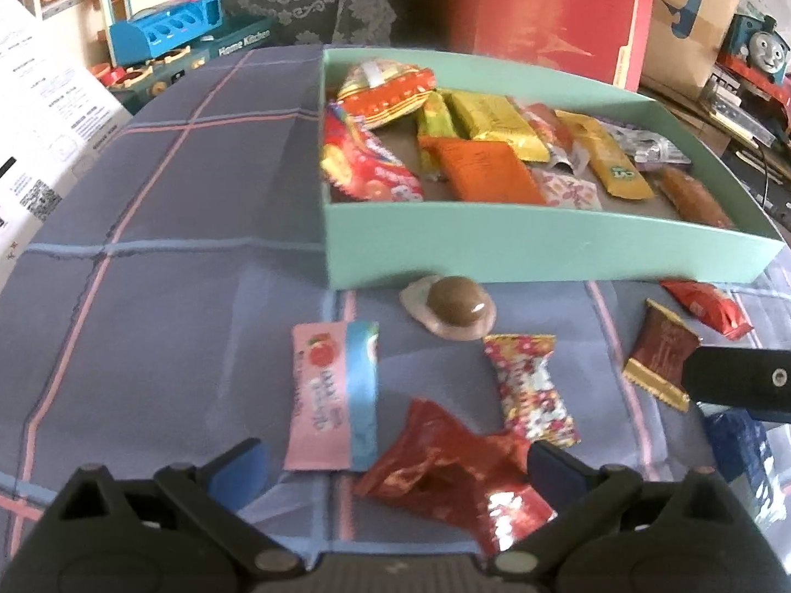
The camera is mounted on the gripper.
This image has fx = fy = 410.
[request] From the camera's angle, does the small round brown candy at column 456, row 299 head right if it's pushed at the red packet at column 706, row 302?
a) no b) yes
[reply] b
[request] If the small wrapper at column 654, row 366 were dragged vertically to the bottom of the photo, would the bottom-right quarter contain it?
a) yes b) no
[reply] a
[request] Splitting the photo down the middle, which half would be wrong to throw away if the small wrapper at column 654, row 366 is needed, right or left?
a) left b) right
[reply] b
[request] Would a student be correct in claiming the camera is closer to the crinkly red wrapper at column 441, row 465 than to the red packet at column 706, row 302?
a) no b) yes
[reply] b
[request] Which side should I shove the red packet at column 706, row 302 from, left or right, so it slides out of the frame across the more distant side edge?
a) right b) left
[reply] a
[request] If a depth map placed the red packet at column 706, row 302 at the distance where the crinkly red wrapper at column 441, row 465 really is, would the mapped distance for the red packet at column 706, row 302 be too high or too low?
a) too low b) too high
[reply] a
